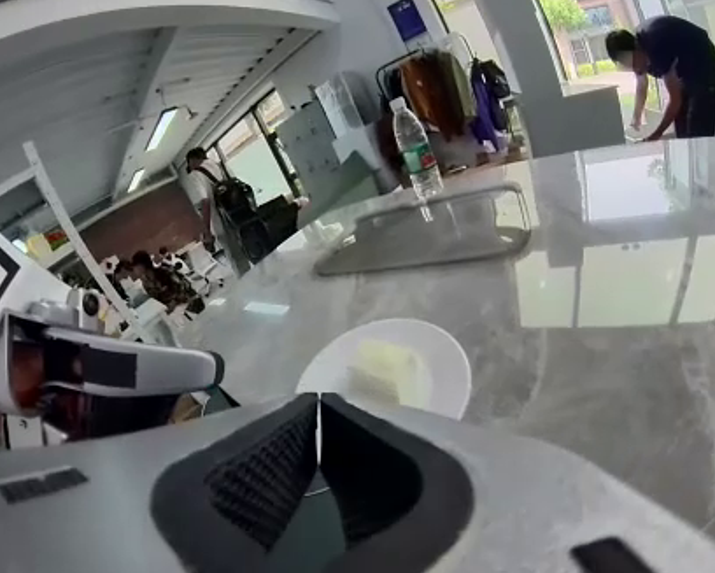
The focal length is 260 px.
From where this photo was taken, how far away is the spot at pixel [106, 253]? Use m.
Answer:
3.72m or so.
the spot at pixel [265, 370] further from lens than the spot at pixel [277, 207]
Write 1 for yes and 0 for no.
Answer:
0
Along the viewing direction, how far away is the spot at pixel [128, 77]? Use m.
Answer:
It's about 1.56m away.
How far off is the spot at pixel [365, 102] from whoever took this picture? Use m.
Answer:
Depth: 2.68m.
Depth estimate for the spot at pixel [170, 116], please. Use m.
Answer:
2.31m, roughly.
